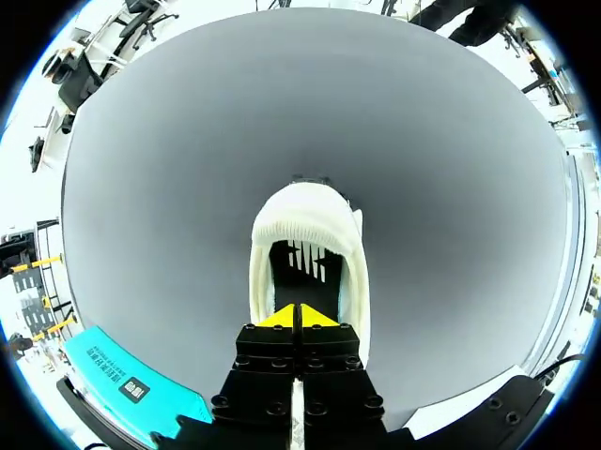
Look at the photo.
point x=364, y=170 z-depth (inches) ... 7.2
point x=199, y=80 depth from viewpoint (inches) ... 7.5
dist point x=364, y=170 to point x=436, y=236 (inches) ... 4.3
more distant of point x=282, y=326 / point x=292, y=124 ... point x=292, y=124
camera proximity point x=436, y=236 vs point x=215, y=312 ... point x=436, y=236
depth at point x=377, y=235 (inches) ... 7.4
